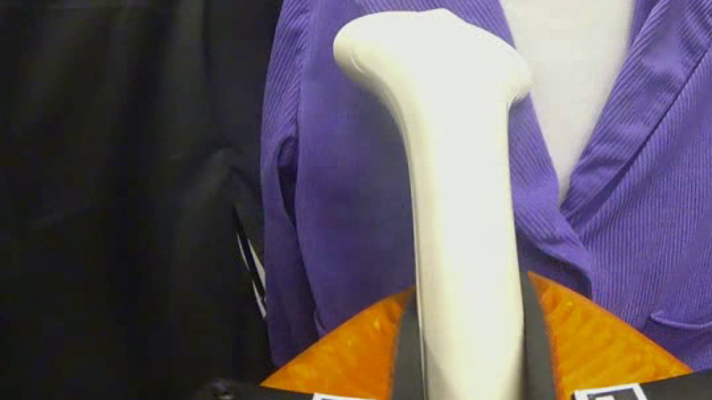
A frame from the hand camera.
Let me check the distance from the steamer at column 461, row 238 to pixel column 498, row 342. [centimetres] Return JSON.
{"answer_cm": 3.5}
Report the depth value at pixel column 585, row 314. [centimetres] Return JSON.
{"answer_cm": 10.4}
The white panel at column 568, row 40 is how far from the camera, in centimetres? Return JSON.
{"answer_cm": 25.6}
